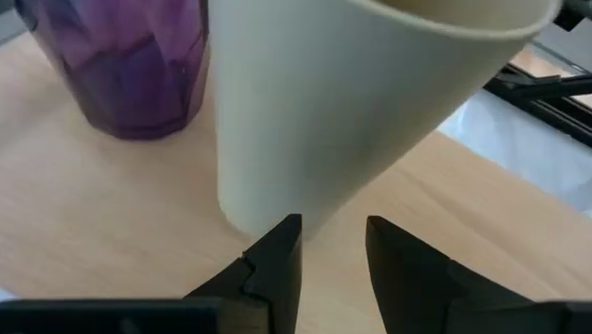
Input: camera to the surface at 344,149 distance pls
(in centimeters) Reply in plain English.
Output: I'd say 9.5 cm.
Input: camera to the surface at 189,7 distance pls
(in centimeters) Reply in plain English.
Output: I'd say 12.0 cm.
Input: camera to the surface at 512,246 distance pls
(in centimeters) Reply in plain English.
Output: I'd say 20.3 cm.
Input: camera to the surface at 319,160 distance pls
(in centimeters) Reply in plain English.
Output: I'd say 10.2 cm.
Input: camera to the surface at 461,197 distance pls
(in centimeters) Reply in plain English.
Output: I'd say 21.3 cm.
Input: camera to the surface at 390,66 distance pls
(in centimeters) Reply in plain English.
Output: I'd say 6.6 cm.
